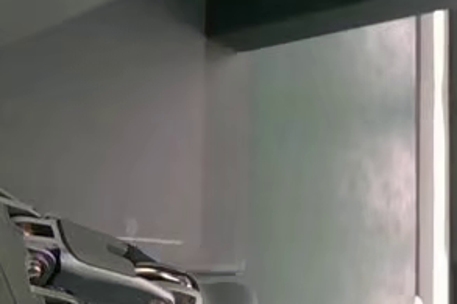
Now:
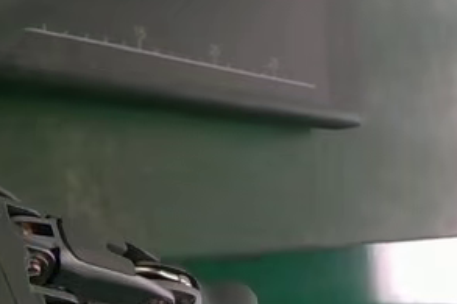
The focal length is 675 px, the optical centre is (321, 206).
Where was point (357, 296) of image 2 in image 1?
out of view
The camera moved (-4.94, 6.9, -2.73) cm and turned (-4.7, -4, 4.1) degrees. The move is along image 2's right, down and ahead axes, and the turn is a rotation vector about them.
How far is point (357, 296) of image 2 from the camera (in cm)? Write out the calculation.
In image 1: out of view, so can't triangulate
Depth ≈ 55.2 cm
